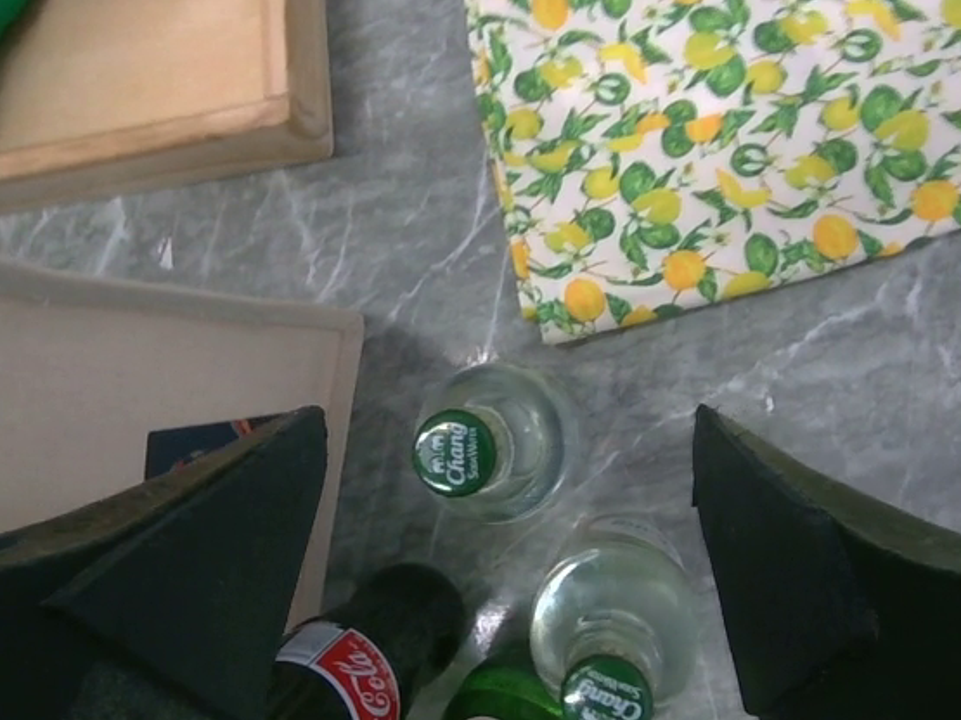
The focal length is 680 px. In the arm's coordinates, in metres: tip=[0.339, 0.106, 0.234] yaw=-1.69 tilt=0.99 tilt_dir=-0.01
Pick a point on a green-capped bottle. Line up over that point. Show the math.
Green-capped bottle: pixel (499, 430)
Where the gripper would land: (573, 419)
Offset right in the picture: about -0.018 m
Offset up in the picture: about -0.003 m
Picture right, in the arm's axes = (cos(yaw), sin(yaw)) = (cos(-1.69), sin(-1.69)) = (-0.119, -0.993)
Picture up, in the arm's axes = (-sin(yaw), cos(yaw)) = (0.993, -0.119)
Move = offset right * picture right + offset up * picture up = -0.018 * (-0.119, -0.993) + (-0.003) * (0.993, -0.119) = (-0.001, 0.018) m
New position = tip + move = (0.339, 0.106) + (-0.001, 0.018) = (0.338, 0.124) m
Length of the move = sqrt((-0.001)^2 + 0.018^2) = 0.018 m
Lined up to begin with (within 0.02 m)? 0.018 < 0.02, so yes
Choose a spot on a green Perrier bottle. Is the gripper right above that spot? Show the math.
Green Perrier bottle: pixel (503, 715)
Where the gripper would land: (573, 419)
Offset right in the picture: about -0.031 m
Offset up in the picture: about -0.121 m
Picture right, in the arm's axes = (cos(yaw), sin(yaw)) = (cos(-1.69), sin(-1.69)) = (-0.119, -0.993)
Picture up, in the arm's axes = (-sin(yaw), cos(yaw)) = (0.993, -0.119)
Move = offset right * picture right + offset up * picture up = -0.031 * (-0.119, -0.993) + (-0.121) * (0.993, -0.119) = (-0.116, 0.045) m
New position = tip + move = (0.339, 0.106) + (-0.116, 0.045) = (0.223, 0.151) m
Length of the move = sqrt((-0.116)^2 + 0.045^2) = 0.124 m
Lined up (within 0.02 m)? 0.124 >= 0.02, so no
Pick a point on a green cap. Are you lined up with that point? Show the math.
Green cap: pixel (606, 693)
Where the gripper would land: (573, 419)
Offset right in the picture: about 0.016 m
Offset up in the picture: about -0.079 m
Picture right, in the arm's axes = (cos(yaw), sin(yaw)) = (cos(-1.69), sin(-1.69)) = (-0.119, -0.993)
Picture up, in the arm's axes = (-sin(yaw), cos(yaw)) = (0.993, -0.119)
Move = offset right * picture right + offset up * picture up = 0.016 * (-0.119, -0.993) + (-0.079) * (0.993, -0.119) = (-0.080, -0.006) m
New position = tip + move = (0.339, 0.106) + (-0.080, -0.006) = (0.259, 0.100) m
Length of the move = sqrt((-0.080)^2 + (-0.006)^2) = 0.080 m
Lined up (within 0.02 m)? 0.080 >= 0.02, so no
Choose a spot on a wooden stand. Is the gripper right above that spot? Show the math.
Wooden stand: pixel (163, 64)
Where the gripper would land: (573, 419)
Offset right in the picture: about -0.269 m
Offset up in the picture: about 0.221 m
Picture right, in the arm's axes = (cos(yaw), sin(yaw)) = (cos(-1.69), sin(-1.69)) = (-0.119, -0.993)
Picture up, in the arm's axes = (-sin(yaw), cos(yaw)) = (0.993, -0.119)
Move = offset right * picture right + offset up * picture up = -0.269 * (-0.119, -0.993) + 0.221 * (0.993, -0.119) = (0.251, 0.241) m
New position = tip + move = (0.339, 0.106) + (0.251, 0.241) = (0.590, 0.347) m
Length of the move = sqrt(0.251^2 + 0.241^2) = 0.348 m
Lined up (within 0.02 m)? 0.348 >= 0.02, so no
